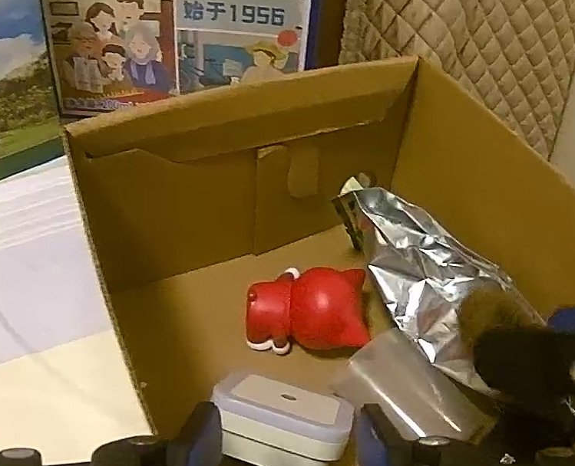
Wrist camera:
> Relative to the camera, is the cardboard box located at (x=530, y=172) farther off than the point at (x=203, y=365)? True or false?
False
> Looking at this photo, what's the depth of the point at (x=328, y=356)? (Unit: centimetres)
Close to 32.8 centimetres.
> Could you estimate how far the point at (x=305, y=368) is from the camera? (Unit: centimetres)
Roughly 32.1 centimetres from the viewpoint.
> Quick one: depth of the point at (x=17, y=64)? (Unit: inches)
Close to 14.5 inches.
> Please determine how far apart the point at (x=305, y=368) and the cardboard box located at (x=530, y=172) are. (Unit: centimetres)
I get 16.5 centimetres.
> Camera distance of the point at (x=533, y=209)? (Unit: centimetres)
It's 27.9 centimetres away.
